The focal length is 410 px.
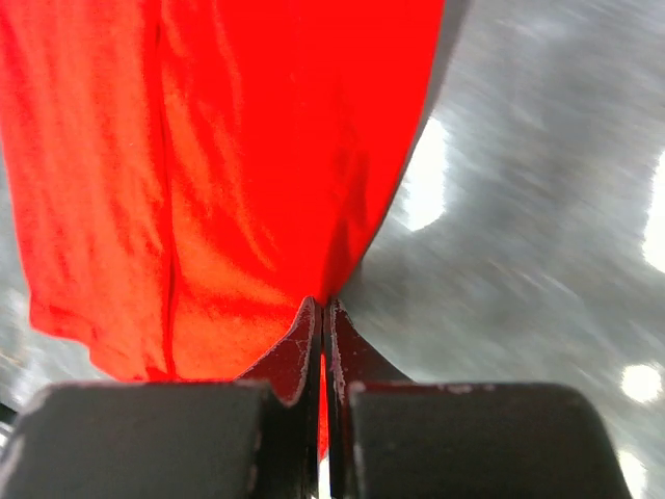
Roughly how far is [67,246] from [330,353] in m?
0.200

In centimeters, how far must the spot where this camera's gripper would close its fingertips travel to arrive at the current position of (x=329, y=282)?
1.0

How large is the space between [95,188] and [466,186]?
0.168 meters

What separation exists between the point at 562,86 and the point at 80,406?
0.116 metres

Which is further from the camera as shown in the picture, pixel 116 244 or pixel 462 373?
pixel 116 244

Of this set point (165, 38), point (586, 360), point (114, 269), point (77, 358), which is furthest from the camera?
point (77, 358)

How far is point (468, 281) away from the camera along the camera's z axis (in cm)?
12.6

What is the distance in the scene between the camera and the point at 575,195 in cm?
10.6

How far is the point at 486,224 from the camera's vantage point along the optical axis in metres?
0.119

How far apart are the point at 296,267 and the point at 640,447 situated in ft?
0.388

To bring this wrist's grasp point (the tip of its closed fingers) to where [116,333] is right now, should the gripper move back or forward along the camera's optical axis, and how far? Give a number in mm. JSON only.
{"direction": "forward", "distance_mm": 72}

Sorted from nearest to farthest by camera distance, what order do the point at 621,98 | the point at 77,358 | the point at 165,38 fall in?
the point at 621,98
the point at 165,38
the point at 77,358

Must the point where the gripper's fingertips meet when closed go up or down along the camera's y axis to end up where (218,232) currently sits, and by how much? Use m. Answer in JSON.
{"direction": "up", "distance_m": 0.028}

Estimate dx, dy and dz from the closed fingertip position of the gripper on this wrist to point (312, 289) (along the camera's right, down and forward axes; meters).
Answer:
(-0.005, -0.006, 0.000)

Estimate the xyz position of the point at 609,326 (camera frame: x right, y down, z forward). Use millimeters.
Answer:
(77, 21, 111)

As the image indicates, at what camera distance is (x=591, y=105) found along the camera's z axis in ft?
0.323

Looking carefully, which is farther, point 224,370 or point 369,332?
point 224,370

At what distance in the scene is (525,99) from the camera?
10.5cm

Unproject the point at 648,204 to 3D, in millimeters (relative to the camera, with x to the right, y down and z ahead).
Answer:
(78, -11, 99)

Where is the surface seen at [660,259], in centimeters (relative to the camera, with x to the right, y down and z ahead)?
(8.3, 0.2, 10.1)

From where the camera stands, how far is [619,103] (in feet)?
0.314

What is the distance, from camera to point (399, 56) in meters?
0.115

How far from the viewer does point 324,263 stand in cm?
14.4

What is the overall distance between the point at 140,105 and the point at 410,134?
106mm

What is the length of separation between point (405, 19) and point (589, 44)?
0.149 feet

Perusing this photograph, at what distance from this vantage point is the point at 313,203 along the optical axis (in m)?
0.138
